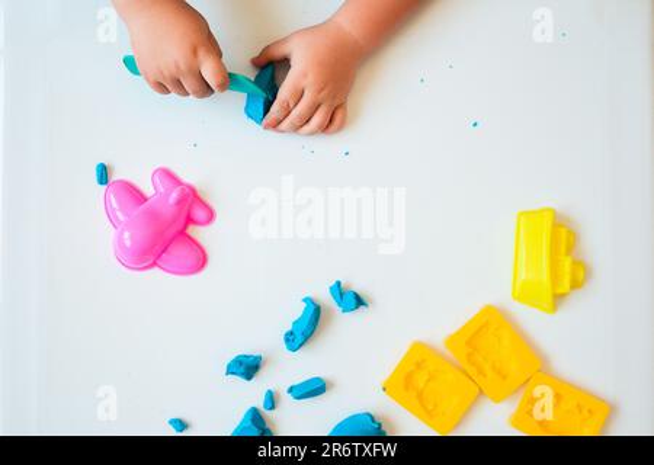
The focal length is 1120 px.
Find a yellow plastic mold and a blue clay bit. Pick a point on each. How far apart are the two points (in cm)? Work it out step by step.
Yellow plastic mold: at (544, 260), depth ~ 78.7 cm
Blue clay bit: at (260, 102), depth ~ 78.9 cm
Difference across the image ~ 22.8 cm
Depth difference = 78.9 - 78.7 = 0.2 cm
Distance = sqrt(difference across the image**2 + depth difference**2) = sqrt(22.8**2 + 0.2**2) = 22.8 cm
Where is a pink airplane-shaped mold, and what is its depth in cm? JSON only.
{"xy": [157, 224], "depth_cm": 78.9}
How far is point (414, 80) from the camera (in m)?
0.81
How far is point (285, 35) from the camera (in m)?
0.81
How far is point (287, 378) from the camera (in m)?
0.80
